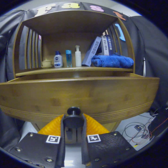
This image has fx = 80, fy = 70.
Question: What's the depth to the tabletop at (74, 69)?
Answer: about 27 centimetres

Question: What's the depth to the drawer at (74, 95)?
Answer: about 14 centimetres

Question: What's the depth to the surface at (18, 89)?
Answer: about 13 centimetres

Question: What's the depth to the surface at (82, 70)?
Answer: about 27 centimetres

Question: What's the depth to the surface at (46, 83)?
Answer: about 13 centimetres

